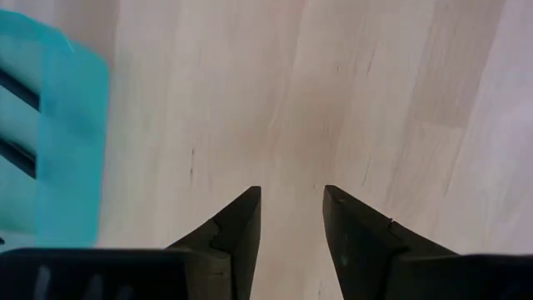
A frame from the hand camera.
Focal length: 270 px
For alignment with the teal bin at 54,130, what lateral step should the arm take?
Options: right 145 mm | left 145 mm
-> left 145 mm
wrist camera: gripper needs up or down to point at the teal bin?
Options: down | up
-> up
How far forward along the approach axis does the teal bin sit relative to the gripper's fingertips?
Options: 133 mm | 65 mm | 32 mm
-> 65 mm
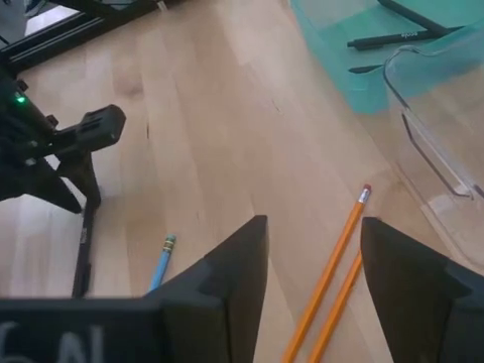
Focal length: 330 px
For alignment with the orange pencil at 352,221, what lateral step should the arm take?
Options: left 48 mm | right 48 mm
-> right 48 mm
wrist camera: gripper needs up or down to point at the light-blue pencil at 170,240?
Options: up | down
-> down
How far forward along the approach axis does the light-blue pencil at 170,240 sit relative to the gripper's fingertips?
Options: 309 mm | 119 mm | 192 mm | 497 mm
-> 192 mm
